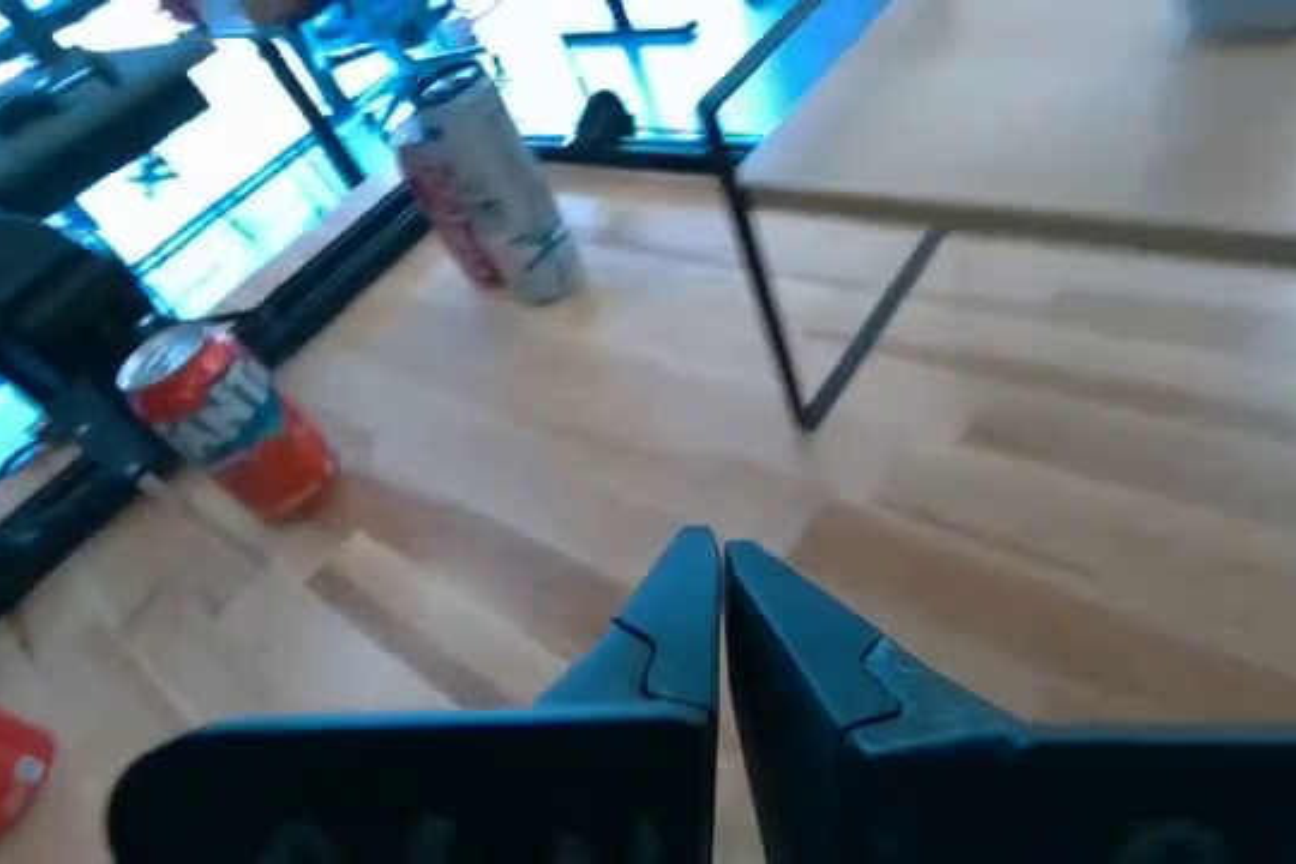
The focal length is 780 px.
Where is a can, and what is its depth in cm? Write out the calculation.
Location: (198, 385)
Edges: (146, 339), (318, 499)
Span in pixels = √((318 − 146)² + (499 − 339)²) = 235 px
Actual span ≈ 13.0 cm
Depth = focal length × actual span / span in pixels = 780 × 13.0 / 235 = 43.1 cm
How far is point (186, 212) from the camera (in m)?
3.075
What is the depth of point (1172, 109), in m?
0.242
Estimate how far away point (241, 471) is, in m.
0.449
